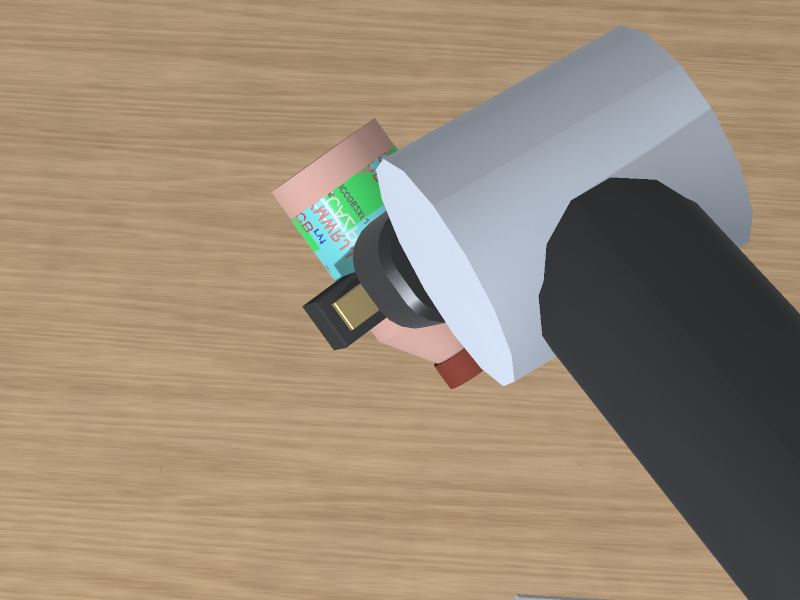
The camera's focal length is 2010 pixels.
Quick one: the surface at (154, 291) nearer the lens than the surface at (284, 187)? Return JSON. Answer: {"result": false}
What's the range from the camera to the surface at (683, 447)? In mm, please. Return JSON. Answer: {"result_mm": 589}
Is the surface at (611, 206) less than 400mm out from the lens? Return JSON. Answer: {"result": false}
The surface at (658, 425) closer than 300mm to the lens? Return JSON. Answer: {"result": false}
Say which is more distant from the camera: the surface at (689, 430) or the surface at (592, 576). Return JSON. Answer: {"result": "surface at (592, 576)"}
